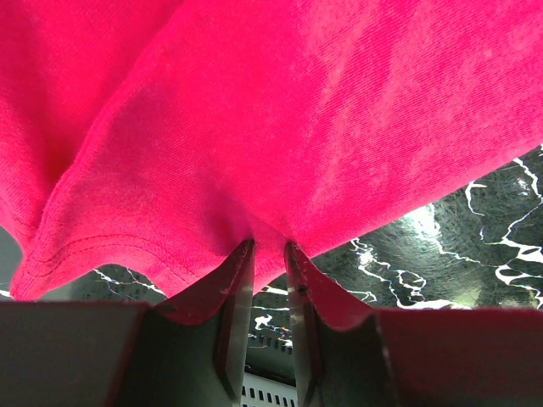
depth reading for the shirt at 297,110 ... 95 mm.
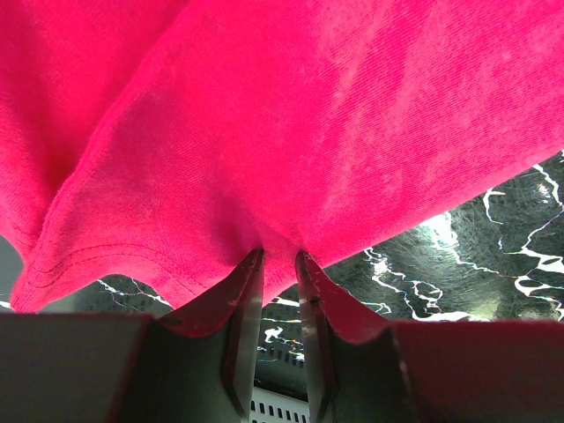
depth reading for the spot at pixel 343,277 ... 166 mm.
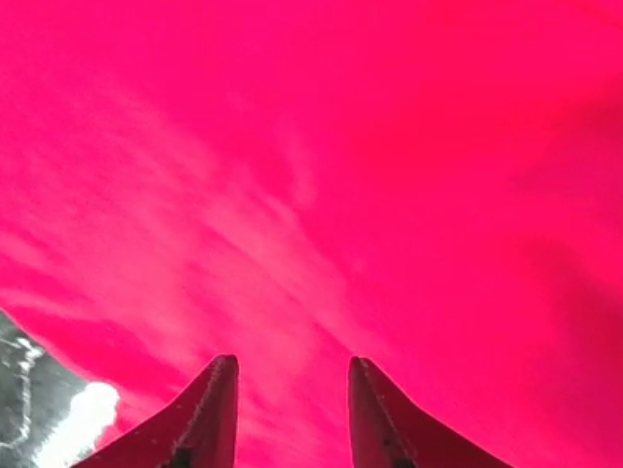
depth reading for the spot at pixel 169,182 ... 192 mm.
